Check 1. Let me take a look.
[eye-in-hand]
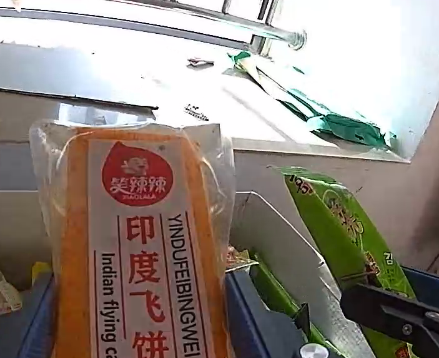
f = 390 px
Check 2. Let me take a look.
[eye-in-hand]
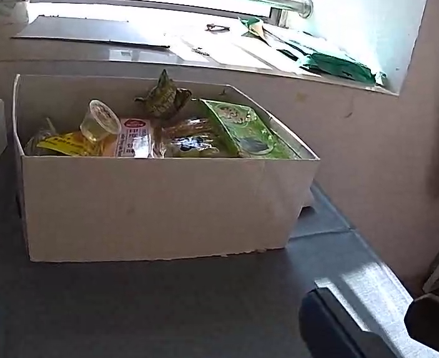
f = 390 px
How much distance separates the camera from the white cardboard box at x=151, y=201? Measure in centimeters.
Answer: 33.3
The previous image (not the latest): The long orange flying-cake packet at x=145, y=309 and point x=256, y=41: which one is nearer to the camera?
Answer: long orange flying-cake packet at x=145, y=309
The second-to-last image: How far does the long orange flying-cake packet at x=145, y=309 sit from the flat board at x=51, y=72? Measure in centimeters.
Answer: 45.9
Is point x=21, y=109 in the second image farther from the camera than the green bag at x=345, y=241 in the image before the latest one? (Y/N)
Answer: Y
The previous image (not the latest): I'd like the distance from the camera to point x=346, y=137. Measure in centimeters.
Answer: 64.8
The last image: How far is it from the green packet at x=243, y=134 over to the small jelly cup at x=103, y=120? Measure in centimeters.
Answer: 15.3
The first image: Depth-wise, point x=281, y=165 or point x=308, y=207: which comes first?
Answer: point x=308, y=207
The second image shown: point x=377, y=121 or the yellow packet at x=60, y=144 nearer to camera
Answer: yellow packet at x=60, y=144
